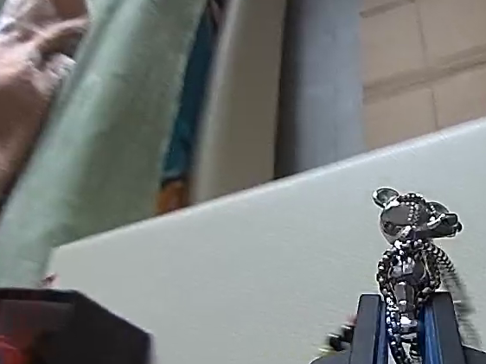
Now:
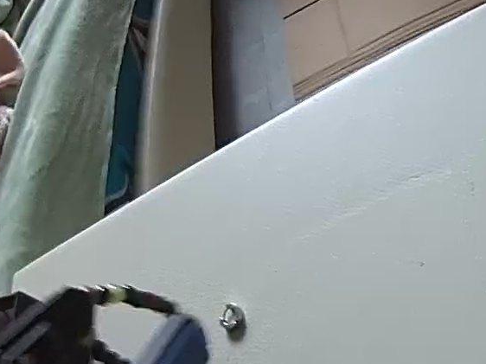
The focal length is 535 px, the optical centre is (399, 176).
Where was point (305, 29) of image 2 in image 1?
[382, 31]
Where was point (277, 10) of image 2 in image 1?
[354, 6]
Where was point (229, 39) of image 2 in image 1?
[299, 26]
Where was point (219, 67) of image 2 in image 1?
[285, 52]
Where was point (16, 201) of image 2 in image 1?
[66, 164]
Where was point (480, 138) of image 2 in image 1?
out of view
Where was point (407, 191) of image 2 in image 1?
out of view
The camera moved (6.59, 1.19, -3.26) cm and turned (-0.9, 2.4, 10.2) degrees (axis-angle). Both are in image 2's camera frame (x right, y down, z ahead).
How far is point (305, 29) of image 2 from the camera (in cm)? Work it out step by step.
In image 1: (382, 31)
Lens distortion: too large to triangulate
Estimated depth ~ 109.0 cm
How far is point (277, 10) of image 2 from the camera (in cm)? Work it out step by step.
In image 1: (354, 6)
Lens distortion: too large to triangulate
Estimated depth ~ 117.3 cm
